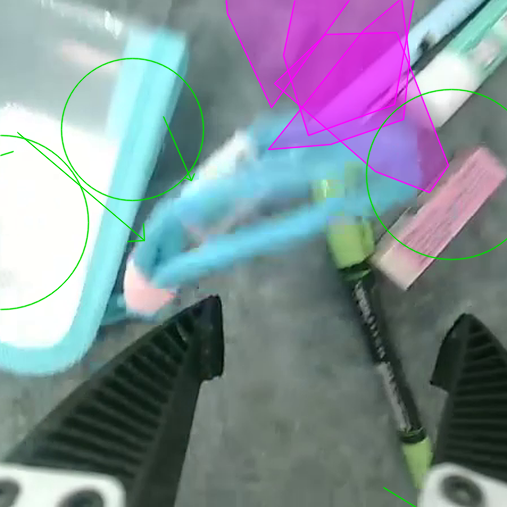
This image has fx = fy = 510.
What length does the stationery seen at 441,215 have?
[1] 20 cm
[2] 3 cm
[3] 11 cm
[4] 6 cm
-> 4
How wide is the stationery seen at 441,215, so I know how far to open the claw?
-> 2 cm
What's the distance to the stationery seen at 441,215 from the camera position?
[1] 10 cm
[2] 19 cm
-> 2
